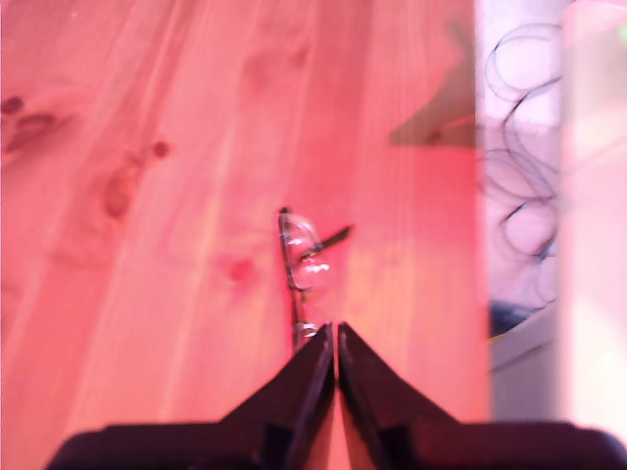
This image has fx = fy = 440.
How much distance separates the camera from the surface at (550,156)? Report lengths in inches.
12.7 inches
Give me the depth of the surface at (70,117). Report lengths in inches.
12.1 inches
If you measured straight from the surface at (447,224) to the surface at (70,117) with a ruler, what would you get? Report lengths in inches.
10.5 inches
farther from camera: the surface at (476,402) or the surface at (447,224)?
the surface at (447,224)
What distance separates the surface at (91,186) from the camera? Report lengths in inches.
11.4 inches
